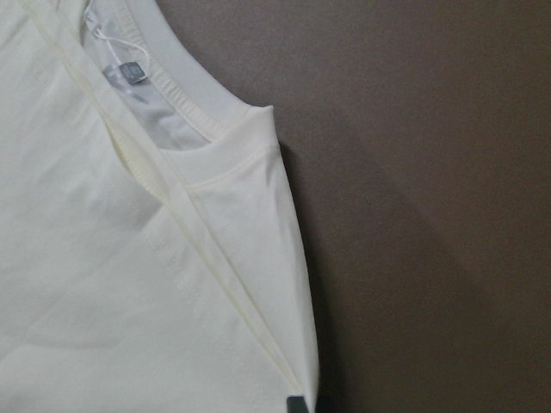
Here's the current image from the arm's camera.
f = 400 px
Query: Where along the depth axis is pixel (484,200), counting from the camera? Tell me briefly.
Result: Pixel (484,200) is at a depth of 0.201 meters.
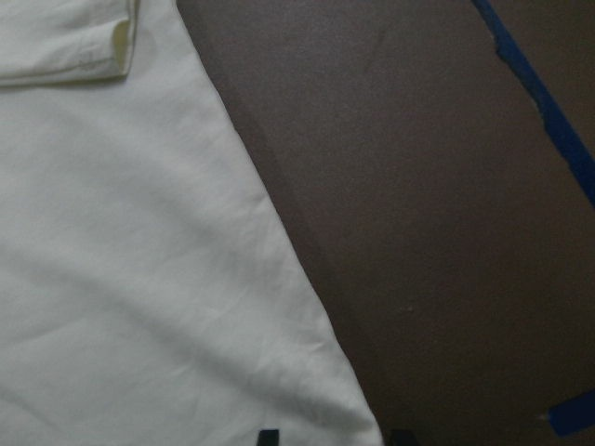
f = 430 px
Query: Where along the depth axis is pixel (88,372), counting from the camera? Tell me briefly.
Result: Pixel (88,372) is at a depth of 0.180 meters.
